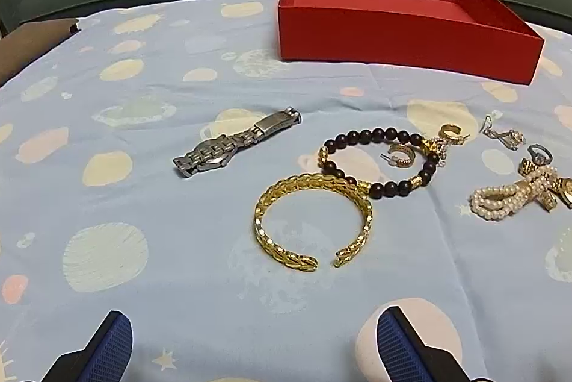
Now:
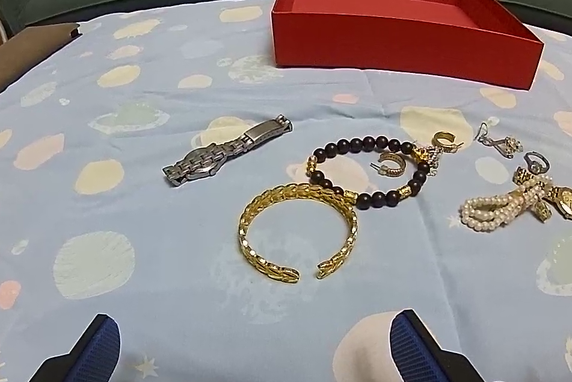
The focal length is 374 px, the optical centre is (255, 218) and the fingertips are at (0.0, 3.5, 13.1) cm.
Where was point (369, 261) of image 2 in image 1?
[384, 249]
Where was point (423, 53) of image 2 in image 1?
[426, 48]
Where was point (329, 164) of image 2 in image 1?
[341, 154]
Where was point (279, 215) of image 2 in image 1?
[293, 204]
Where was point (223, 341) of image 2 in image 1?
[243, 332]
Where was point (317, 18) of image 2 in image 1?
[321, 12]
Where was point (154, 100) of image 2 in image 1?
[159, 93]
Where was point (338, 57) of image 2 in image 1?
[343, 51]
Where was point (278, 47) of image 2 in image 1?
[283, 41]
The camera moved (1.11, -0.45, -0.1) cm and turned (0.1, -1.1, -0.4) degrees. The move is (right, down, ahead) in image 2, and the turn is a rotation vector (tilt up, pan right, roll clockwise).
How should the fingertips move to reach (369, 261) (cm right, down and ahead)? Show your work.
In image 1: (384, 249)
Lens distortion: too large to triangulate
Depth by eye: about 16.9 cm
Right of the camera: about 5.3 cm
Down from the camera: about 2.0 cm
Offset = (right, down, depth) - fingertips = (5.3, 2.0, 16.9) - (0.0, 3.5, 13.1) = (5.3, -1.5, 3.8) cm
Is that point where the fingertips would close? no
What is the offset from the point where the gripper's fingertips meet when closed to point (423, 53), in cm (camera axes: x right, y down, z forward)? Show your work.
In image 1: (426, 48)
Lens distortion: too large to triangulate
Depth by eye: about 26.0 cm
Right of the camera: about 13.6 cm
Down from the camera: about -13.4 cm
Offset = (right, down, depth) - fingertips = (13.6, -13.4, 26.0) - (0.0, 3.5, 13.1) = (13.6, -16.9, 12.9) cm
Is that point where the fingertips would close? no
